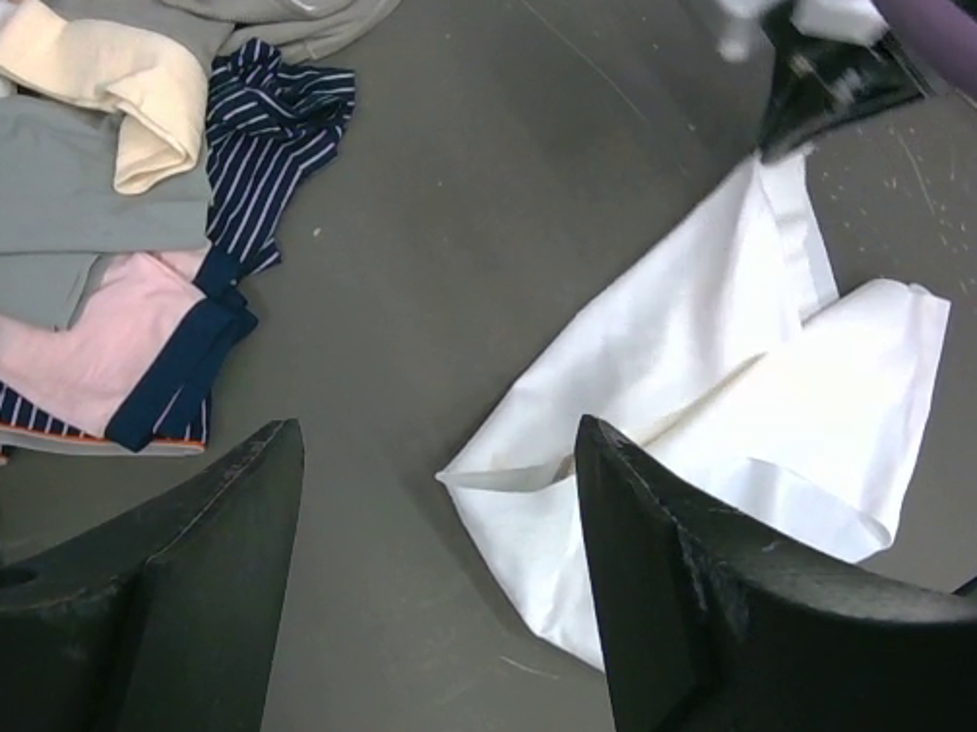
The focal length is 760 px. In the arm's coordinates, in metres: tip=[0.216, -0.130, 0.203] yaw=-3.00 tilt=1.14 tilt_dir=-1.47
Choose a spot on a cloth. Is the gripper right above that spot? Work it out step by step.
Cloth: at (125, 70)
Where the gripper would land: (402, 499)
Gap right in the picture ~ -0.118 m
Gap up in the picture ~ 0.170 m
Picture right, in the arm's axes = (cos(yaw), sin(yaw)) = (cos(-3.00), sin(-3.00)) = (-0.990, -0.141)
Picture up, in the arm's axes = (-sin(yaw), cos(yaw)) = (0.141, -0.990)
Move = gap right * picture right + gap up * picture up = -0.118 * (-0.990, -0.141) + 0.170 * (0.141, -0.990) = (0.141, -0.152) m
New position = tip + move = (0.216, -0.130) + (0.141, -0.152) = (0.357, -0.282) m
Length of the move = sqrt(0.141**2 + (-0.152)**2) = 0.207 m
Lined up (within 0.02 m)? 0.207 >= 0.02, so no
